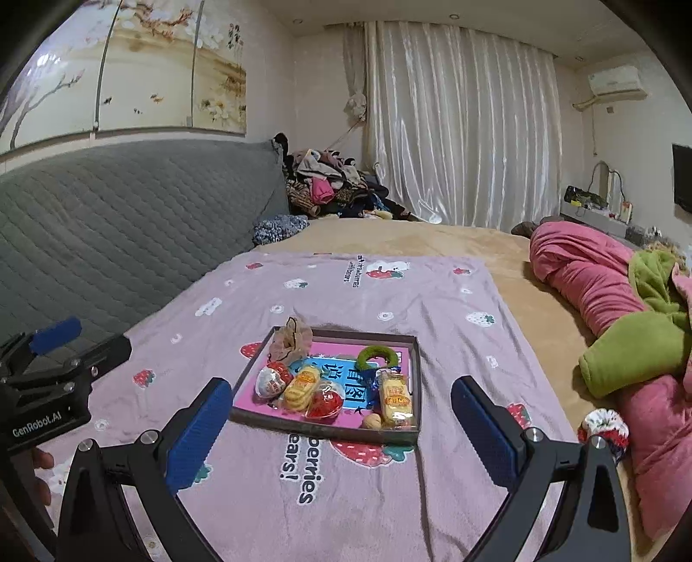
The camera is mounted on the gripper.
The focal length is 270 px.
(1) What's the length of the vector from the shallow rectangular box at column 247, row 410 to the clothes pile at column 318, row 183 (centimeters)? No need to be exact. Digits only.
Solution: 172
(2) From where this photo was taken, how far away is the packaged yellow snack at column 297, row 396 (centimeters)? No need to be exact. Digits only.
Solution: 39
